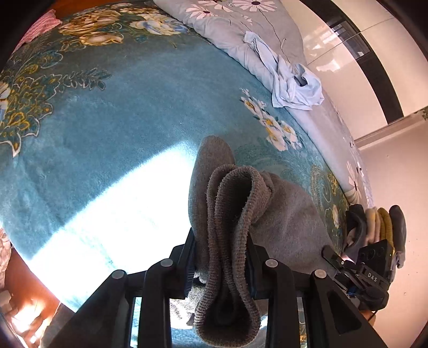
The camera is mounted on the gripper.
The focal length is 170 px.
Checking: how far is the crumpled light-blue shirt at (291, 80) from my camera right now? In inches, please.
14.9 inches
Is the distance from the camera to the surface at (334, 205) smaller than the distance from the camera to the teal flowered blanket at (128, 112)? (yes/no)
no
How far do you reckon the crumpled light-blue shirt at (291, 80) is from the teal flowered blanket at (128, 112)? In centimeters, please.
45.1 centimeters
